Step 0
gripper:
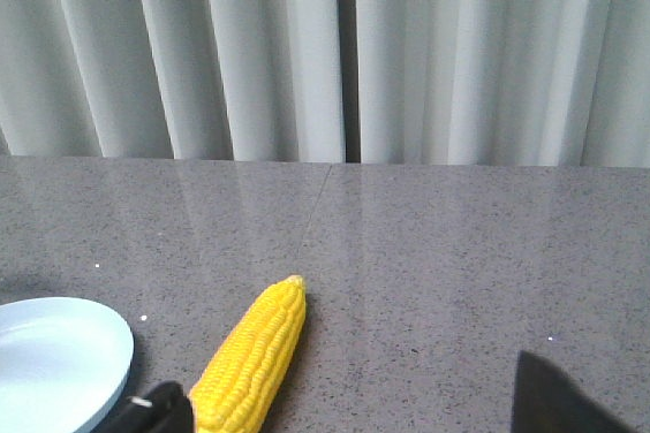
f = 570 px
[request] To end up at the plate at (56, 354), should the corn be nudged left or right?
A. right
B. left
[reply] B. left
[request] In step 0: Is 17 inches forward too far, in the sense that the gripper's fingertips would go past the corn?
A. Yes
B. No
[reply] A. Yes
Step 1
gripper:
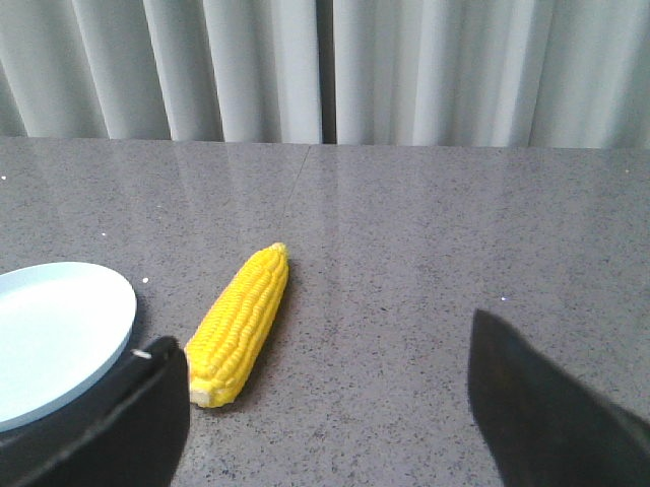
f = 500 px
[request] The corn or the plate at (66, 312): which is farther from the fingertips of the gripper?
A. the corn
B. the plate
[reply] B. the plate
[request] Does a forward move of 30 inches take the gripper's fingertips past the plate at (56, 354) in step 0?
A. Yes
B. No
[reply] A. Yes
